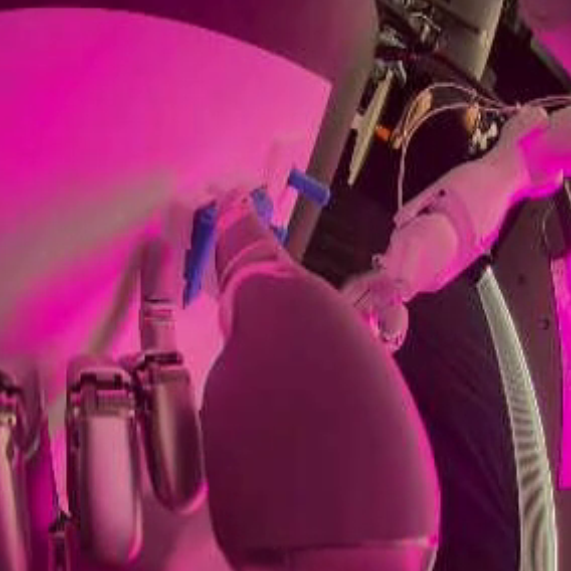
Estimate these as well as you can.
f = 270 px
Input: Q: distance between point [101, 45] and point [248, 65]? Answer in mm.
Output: About 95 millimetres, straight-line.
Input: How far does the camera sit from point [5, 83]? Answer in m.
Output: Close to 0.036 metres.
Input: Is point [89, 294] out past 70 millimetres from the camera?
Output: Yes
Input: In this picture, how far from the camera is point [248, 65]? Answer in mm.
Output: Its depth is about 138 millimetres.
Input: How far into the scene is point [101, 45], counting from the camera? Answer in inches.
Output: It's about 2.3 inches away.
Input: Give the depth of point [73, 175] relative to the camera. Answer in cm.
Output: It's about 6.7 centimetres away.
